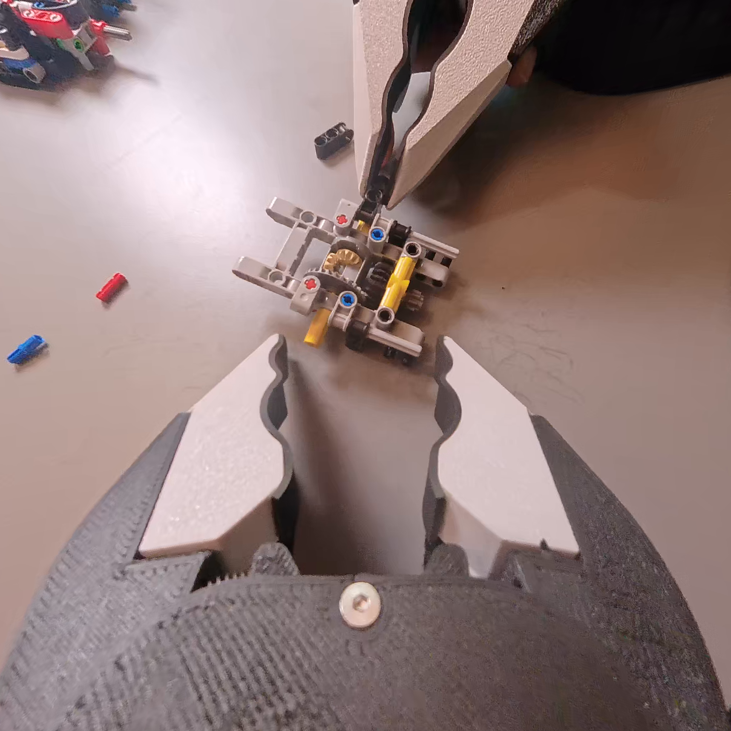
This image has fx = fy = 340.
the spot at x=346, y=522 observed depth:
5 inches
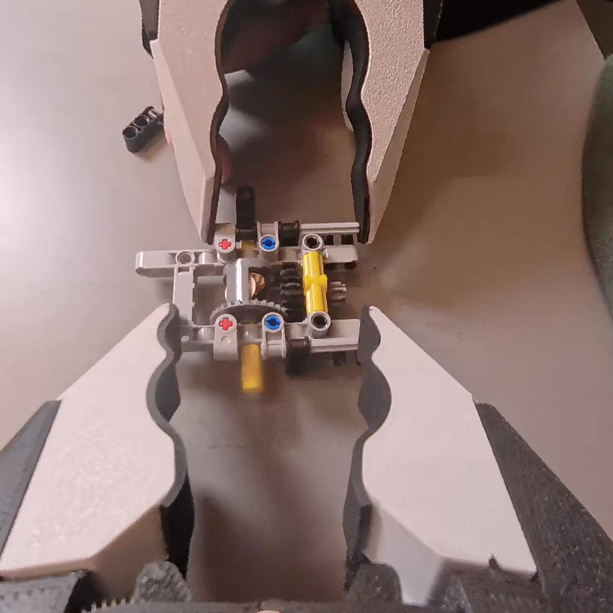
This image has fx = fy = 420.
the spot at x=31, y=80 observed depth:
8 inches
